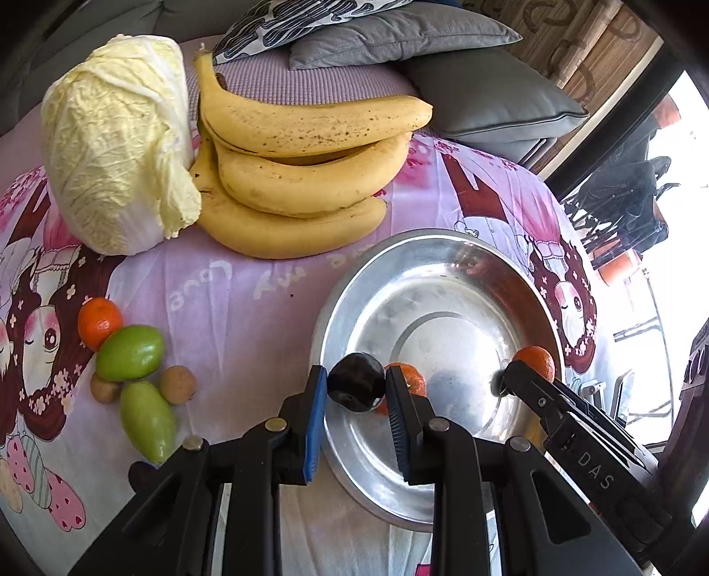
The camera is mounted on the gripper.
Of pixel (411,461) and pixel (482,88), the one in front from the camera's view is pixel (411,461).
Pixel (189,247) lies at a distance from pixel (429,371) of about twenty-one centimetres.
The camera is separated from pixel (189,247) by eighteen centimetres.
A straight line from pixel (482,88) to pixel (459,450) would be forty-eight centimetres long.
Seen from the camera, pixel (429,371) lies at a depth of twenty centimetres.
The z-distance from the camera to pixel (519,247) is twenty-nine centimetres.
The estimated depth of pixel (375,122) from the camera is sixteen centimetres.
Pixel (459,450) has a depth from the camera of seven centimetres.
